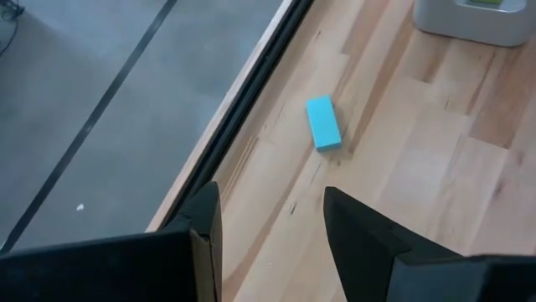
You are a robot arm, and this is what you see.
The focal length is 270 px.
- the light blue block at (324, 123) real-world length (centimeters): 6.3
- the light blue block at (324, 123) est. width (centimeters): 3.1
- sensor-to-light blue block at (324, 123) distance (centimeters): 30.7
